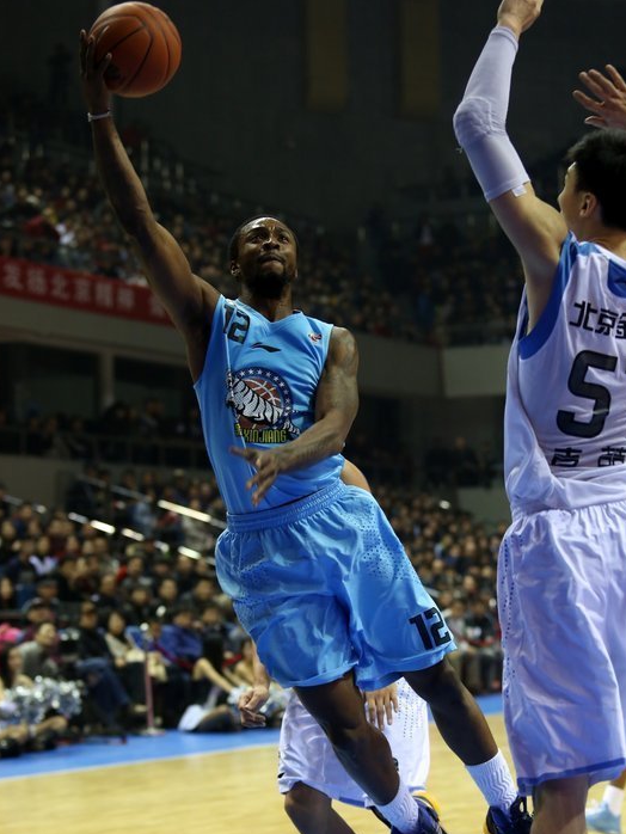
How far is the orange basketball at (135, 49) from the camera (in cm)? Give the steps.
Endpoints: (135, 1), (135, 98)
True span: about 29.2 cm
Apparent span = 98 - 1 = 97 px
Focal length: about 1460 px
Distance = focal length * true span / apparent span = 1460 * 29.2 / 97 = 439.5 cm
